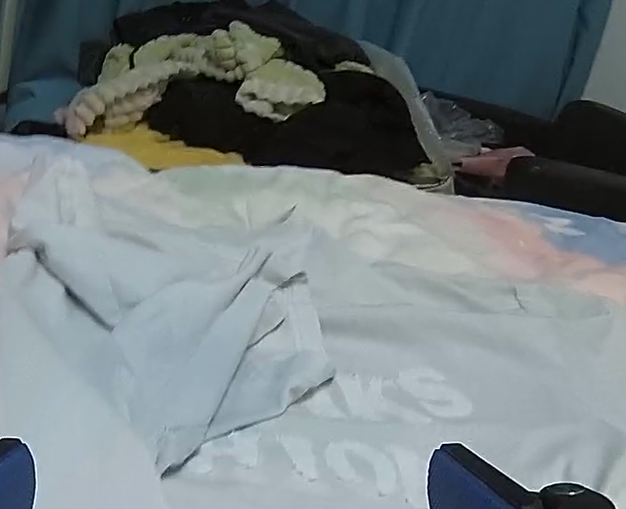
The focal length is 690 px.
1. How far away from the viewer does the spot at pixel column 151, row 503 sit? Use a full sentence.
The camera sees the spot at pixel column 151, row 503 at a depth of 25.4 centimeters.
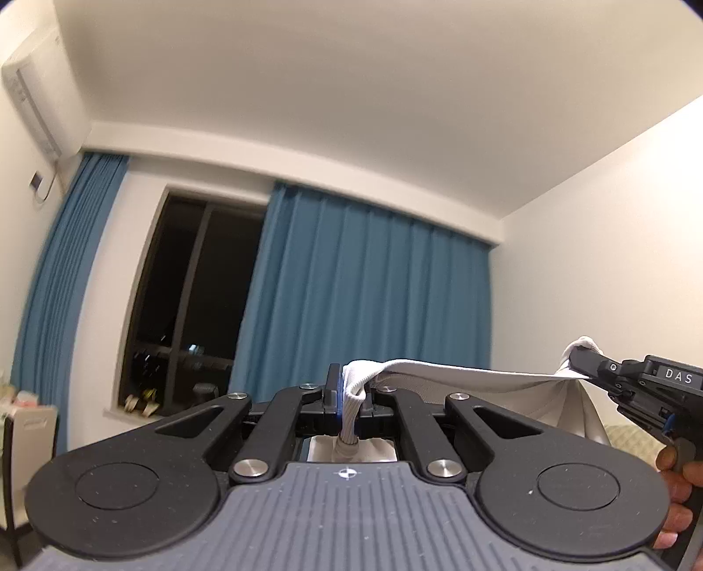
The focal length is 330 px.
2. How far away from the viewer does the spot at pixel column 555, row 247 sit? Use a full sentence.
The camera sees the spot at pixel column 555, row 247 at a depth of 173.6 centimeters.
